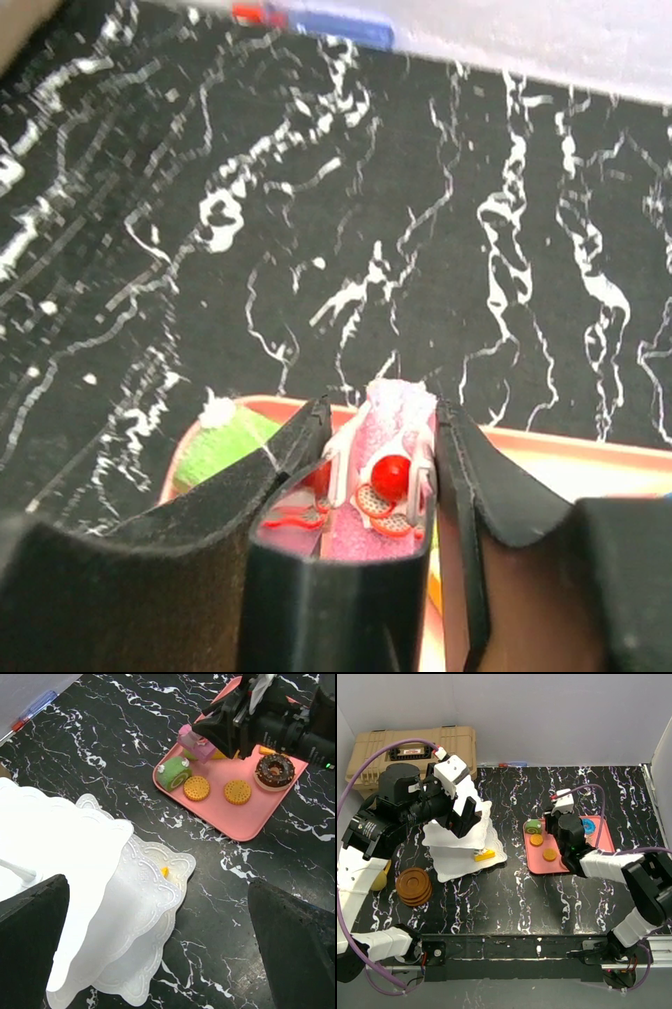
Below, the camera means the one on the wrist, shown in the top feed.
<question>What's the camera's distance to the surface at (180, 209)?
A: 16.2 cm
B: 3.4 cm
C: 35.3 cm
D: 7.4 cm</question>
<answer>C</answer>
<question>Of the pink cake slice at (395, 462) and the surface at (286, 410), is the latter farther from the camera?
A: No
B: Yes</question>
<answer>B</answer>
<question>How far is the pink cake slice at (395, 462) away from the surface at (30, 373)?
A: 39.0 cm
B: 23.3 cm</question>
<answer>B</answer>
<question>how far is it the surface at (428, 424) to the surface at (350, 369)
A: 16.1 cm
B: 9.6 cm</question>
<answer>A</answer>
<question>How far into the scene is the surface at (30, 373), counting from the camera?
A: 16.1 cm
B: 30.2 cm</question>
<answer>B</answer>
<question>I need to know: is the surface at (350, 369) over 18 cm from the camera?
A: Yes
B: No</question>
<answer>A</answer>
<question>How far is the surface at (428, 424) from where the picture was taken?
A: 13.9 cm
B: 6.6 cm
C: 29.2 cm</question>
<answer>A</answer>
